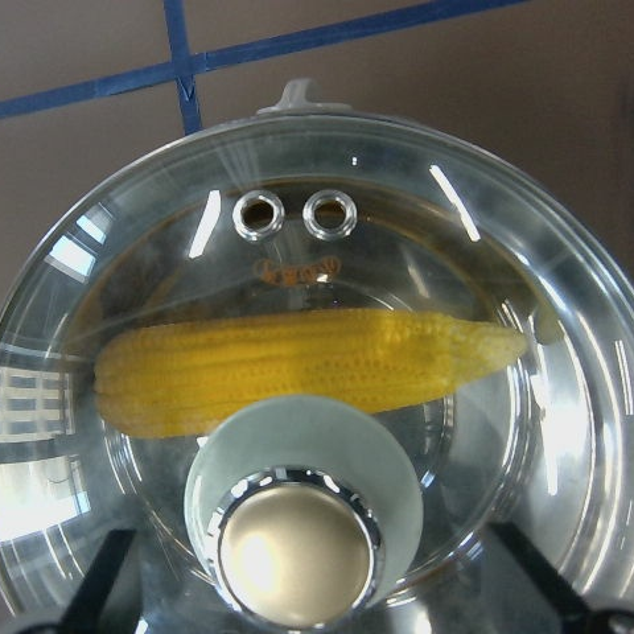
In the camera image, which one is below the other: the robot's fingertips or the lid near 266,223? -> the robot's fingertips
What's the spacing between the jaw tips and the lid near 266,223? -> 11.8 cm
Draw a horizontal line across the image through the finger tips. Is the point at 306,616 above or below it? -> below
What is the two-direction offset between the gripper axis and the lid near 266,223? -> left: 1.1 cm; up: 8.7 cm
